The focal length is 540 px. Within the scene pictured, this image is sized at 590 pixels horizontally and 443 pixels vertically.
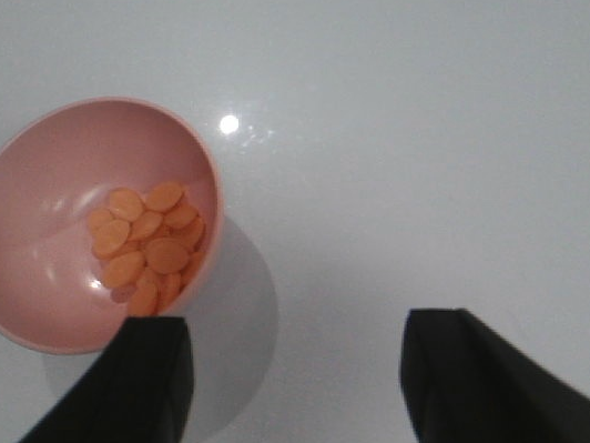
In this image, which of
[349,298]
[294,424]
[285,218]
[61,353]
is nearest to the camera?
[61,353]

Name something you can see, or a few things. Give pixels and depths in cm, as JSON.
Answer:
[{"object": "ham", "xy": [145, 244], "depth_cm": 31.3}]

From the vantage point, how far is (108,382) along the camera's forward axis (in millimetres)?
90

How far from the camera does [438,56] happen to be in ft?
1.18

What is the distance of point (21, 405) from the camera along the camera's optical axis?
30.3 cm

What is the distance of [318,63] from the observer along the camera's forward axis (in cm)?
36.6

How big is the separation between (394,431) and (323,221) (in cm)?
11.9

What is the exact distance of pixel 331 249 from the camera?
31.8 centimetres

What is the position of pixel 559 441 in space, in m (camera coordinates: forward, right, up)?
(0.072, 0.034, -0.028)

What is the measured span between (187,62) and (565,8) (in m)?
0.26

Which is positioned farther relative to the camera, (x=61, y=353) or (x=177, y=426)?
(x=61, y=353)

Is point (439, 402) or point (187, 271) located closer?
point (439, 402)

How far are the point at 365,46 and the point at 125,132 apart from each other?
0.17 m

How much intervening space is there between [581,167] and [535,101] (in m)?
0.05

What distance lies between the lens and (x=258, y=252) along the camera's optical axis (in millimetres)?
321

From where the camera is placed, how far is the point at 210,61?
0.38 metres

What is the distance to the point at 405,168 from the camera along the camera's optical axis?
332 mm

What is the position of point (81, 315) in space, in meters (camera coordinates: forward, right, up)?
(0.295, -0.115, -0.051)
